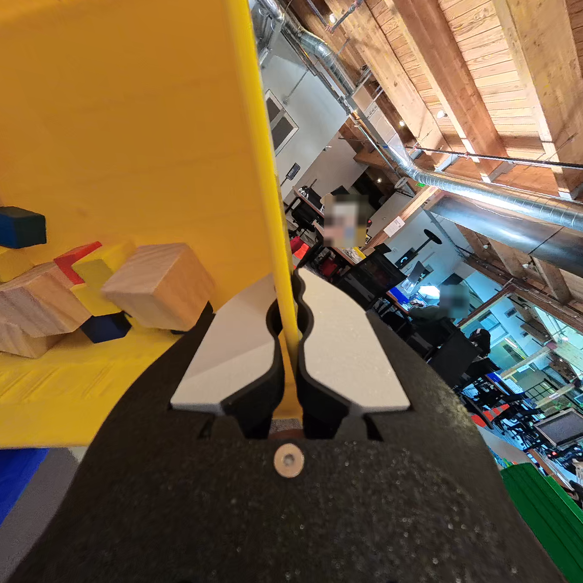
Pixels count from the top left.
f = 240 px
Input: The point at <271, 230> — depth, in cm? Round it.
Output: 8 centimeters
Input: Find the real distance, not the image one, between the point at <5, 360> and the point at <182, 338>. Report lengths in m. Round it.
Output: 0.21 meters
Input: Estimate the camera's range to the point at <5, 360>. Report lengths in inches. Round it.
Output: 7 inches
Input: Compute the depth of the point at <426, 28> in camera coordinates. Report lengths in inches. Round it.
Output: 116 inches
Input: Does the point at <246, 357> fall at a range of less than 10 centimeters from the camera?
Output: yep
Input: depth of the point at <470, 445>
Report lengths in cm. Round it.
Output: 6 centimeters
